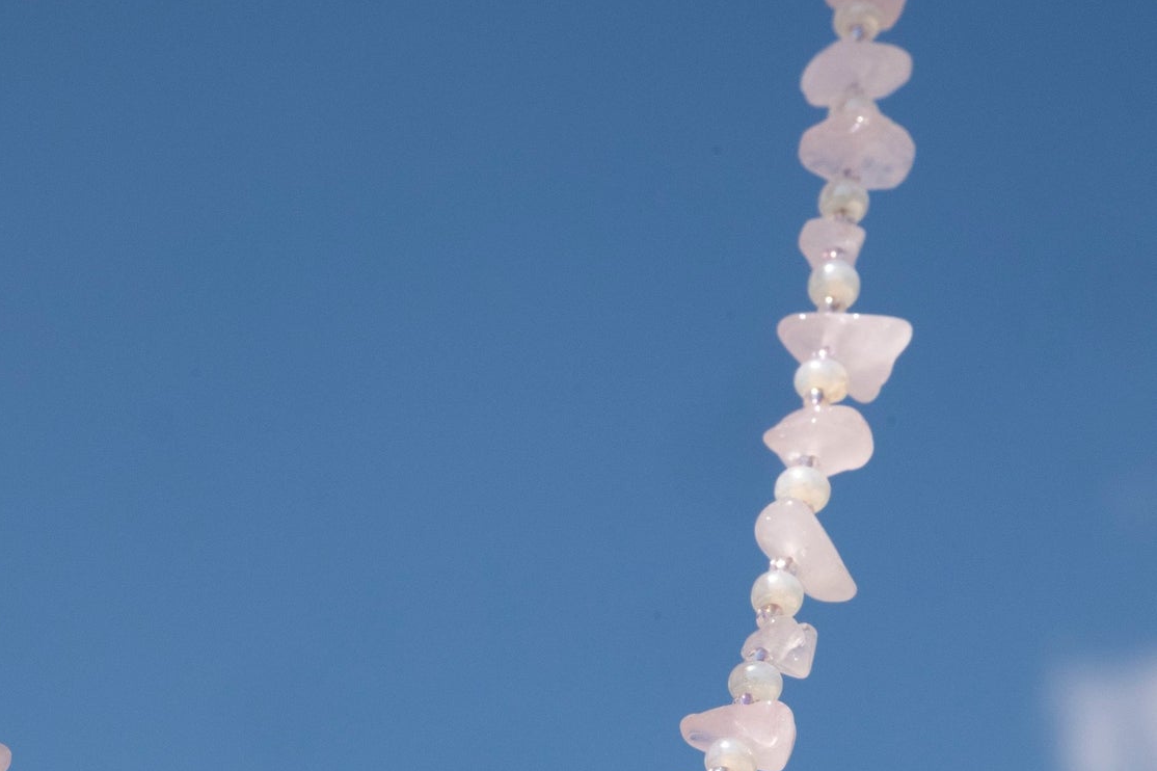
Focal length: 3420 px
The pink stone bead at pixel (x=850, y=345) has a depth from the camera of 34.9 cm.
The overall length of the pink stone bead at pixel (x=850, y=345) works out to 1.3 cm.
